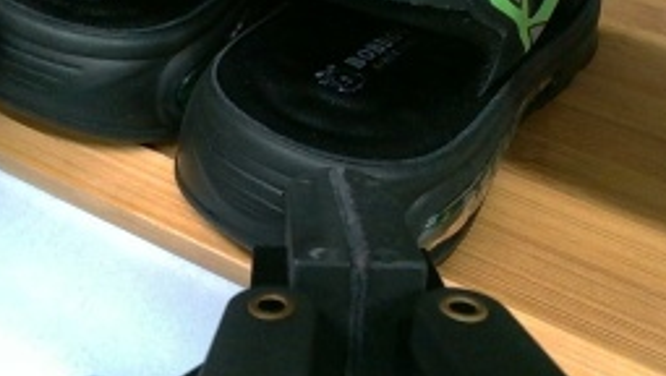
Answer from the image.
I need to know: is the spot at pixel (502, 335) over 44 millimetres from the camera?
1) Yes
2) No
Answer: 1
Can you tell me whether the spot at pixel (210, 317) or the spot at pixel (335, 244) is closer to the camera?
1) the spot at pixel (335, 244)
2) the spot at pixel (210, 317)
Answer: 1
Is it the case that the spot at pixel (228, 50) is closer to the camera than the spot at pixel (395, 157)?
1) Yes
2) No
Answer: 2
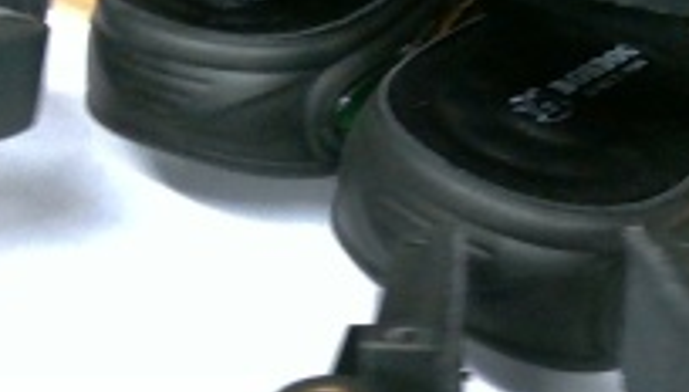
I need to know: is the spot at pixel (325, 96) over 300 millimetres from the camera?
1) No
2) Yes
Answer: 1
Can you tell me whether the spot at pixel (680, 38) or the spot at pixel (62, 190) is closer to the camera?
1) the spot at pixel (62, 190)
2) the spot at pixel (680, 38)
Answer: 2
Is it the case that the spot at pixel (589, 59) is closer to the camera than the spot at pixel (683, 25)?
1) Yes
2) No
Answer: 2
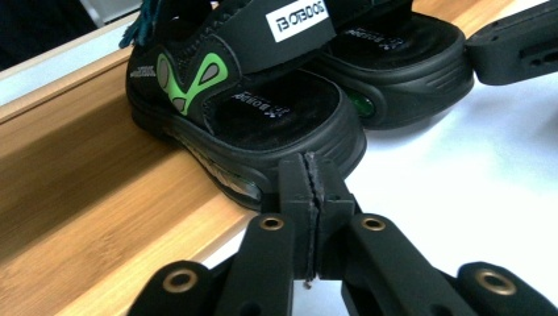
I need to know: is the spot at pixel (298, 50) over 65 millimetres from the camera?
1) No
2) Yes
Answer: 2
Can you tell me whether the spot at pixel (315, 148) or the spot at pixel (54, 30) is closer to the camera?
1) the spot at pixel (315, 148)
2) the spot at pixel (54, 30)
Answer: 1
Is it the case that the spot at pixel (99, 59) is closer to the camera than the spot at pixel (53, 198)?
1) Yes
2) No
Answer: 2
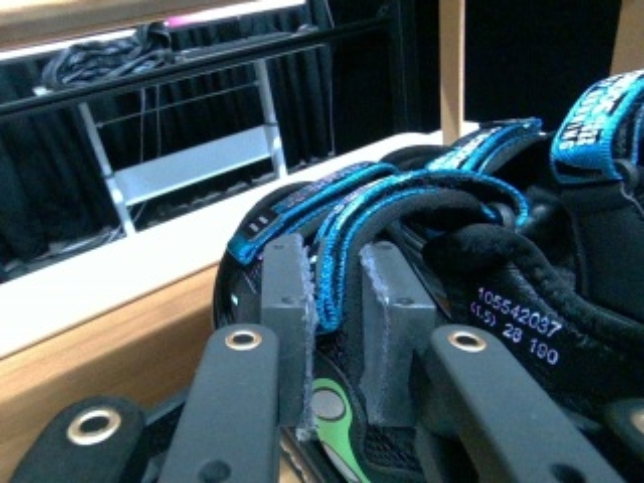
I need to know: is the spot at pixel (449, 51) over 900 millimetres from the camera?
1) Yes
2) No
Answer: 2
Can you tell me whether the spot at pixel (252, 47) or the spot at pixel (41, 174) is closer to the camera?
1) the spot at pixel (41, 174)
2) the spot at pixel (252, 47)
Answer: 2
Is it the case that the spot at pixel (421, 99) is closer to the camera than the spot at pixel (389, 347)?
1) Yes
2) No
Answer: 2
